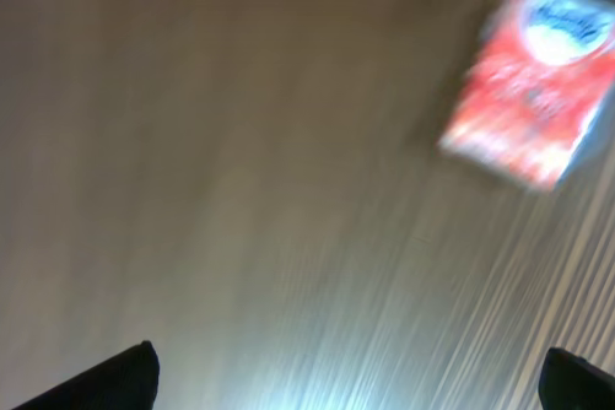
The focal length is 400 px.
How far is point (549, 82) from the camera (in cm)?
18.0
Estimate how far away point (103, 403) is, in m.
0.07
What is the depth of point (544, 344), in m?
0.20
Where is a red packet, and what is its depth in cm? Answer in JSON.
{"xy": [553, 59], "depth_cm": 17.8}
